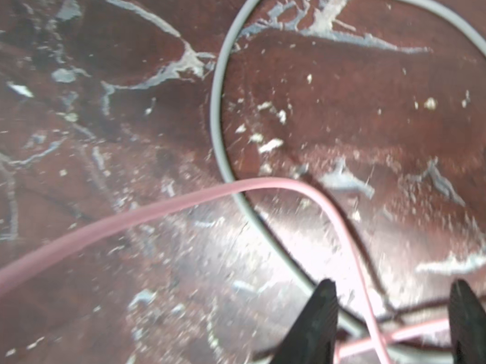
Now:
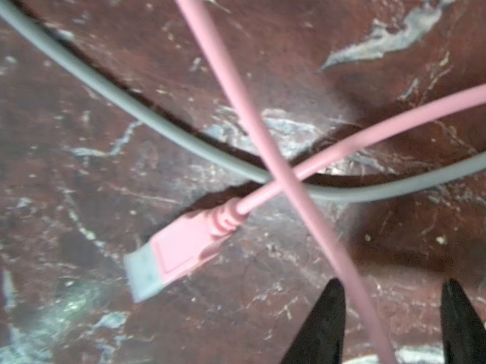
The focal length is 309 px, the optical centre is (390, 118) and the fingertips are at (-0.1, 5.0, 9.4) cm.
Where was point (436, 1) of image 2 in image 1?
out of view
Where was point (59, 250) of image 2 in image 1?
[185, 349]
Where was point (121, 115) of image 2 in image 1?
[275, 267]
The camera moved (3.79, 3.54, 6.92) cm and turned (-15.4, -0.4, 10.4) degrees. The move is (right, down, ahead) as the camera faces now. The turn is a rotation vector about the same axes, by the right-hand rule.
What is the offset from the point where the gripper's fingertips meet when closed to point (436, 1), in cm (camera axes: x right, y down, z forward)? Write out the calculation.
Same point in image 1: out of view, so can't triangulate
Depth ≈ 7.6 cm
Right of the camera ≈ 1.1 cm
Down from the camera ≈ -2.7 cm
Offset = (right, down, depth) - fingertips = (1.1, -2.7, 7.6) - (-0.1, 5.0, 9.4) = (1.2, -7.7, -1.8) cm
Between the fingers? no
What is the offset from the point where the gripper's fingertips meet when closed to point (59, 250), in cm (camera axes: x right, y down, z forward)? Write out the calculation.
Same point in image 1: (185, 349)
Lens distortion: small
Without the rotation = (185, 349) rotated by (15.4, 0.4, -10.4) degrees = (250, 265)
Disparity in x = 250 - 59 = 191 px
Pixels from centre = 250 - 390 = -140 px
Depth = (focal length · move right - pixels from centre · move ahead) / disparity = (309 · 3.79 - (-140) · 6.92) / 191 = (1171.11 - (-968.8)) / 191 = 2139.91 / 191 = 11.2 cm
Right of the camera ≈ -12.1 cm
Down from the camera ≈ 4.5 cm
Offset = (right, down, depth) - fingertips = (-12.1, 4.5, 11.2) - (-0.1, 5.0, 9.4) = (-12.0, -0.5, 1.8) cm
Between the fingers? no
